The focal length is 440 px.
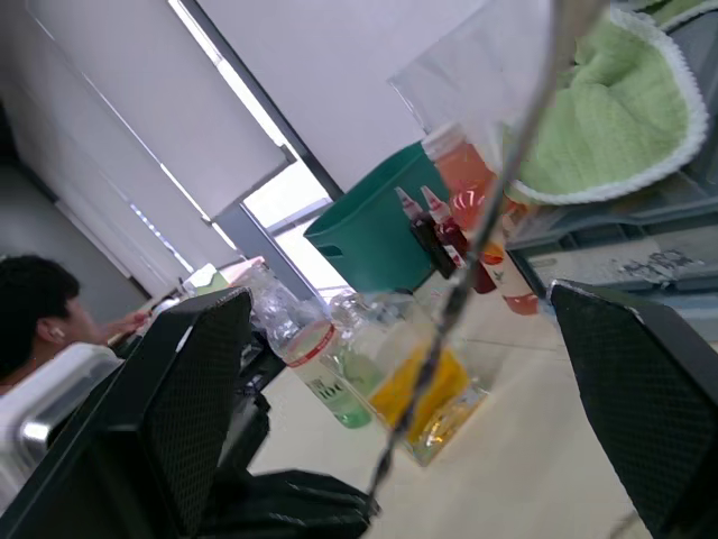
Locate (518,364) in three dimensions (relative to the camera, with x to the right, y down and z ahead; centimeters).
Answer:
(14.1, 8.7, 38.7)

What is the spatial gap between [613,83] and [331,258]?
17.30 inches

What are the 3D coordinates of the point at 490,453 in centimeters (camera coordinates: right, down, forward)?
(9.9, 14.0, 32.8)

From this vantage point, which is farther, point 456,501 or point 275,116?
point 275,116

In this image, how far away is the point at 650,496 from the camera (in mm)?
71

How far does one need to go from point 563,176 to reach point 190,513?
0.330m

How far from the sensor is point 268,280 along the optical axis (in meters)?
0.428

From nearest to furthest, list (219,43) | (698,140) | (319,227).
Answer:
(698,140) < (319,227) < (219,43)

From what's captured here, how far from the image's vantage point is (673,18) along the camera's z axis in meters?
0.355

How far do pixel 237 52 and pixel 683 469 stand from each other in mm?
1462

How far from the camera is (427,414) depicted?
0.355 meters

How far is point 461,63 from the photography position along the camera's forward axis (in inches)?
17.45

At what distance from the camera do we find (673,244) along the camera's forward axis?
277mm

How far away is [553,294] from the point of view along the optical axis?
0.103 metres

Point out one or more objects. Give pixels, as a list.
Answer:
- person (39, 310)

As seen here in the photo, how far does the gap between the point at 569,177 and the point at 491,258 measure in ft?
0.375

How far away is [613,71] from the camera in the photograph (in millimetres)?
328

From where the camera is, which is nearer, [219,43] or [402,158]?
[402,158]
